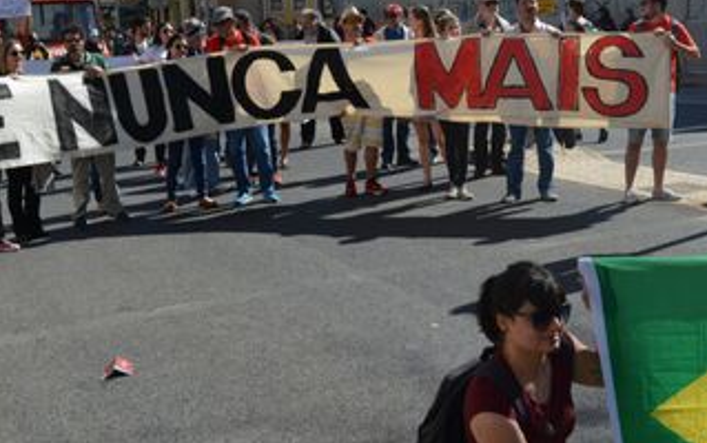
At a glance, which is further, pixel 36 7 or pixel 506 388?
pixel 36 7

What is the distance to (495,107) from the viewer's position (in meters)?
11.7

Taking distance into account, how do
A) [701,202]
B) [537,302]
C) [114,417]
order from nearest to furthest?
[537,302], [114,417], [701,202]

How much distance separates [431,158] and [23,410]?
26.2 ft

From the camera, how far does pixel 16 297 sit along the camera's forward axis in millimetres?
8950

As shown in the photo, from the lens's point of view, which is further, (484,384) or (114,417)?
(114,417)

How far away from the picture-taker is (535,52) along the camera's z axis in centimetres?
1147

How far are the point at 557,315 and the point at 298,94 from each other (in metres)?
8.85

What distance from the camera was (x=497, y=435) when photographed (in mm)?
3512

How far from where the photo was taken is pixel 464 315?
7691 mm

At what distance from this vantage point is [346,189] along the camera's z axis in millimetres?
12552

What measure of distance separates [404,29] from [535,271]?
10.6 m

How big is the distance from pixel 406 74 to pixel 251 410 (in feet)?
21.4

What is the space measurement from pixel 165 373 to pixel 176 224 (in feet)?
15.6

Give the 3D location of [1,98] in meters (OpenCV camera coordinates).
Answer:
(-3.01, -1.05, 10.65)

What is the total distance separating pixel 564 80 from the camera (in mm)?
11321

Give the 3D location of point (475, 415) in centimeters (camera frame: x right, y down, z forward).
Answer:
(36, 57, 355)

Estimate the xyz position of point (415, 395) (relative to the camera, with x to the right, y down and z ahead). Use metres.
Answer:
(0.32, 0.89, 6.26)

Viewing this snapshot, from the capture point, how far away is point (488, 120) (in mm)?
11689

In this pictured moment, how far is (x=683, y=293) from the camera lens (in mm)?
3786

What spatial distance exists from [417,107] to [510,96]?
984 mm

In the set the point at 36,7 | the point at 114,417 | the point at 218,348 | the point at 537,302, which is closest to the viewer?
the point at 537,302

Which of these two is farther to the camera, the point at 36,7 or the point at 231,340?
the point at 36,7
